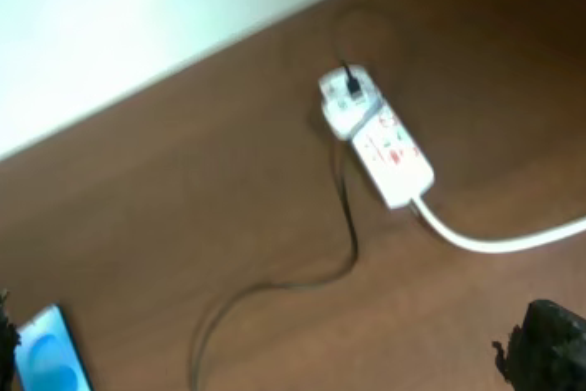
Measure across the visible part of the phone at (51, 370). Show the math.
Actual size ≈ 7.6 cm
Opposite edges: (21, 383), (78, 360)
Size in pixels = √((78 - 21)² + (383 - 360)²) = 61 px
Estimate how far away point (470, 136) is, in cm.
65.8
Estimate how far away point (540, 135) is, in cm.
63.2
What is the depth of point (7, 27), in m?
0.739
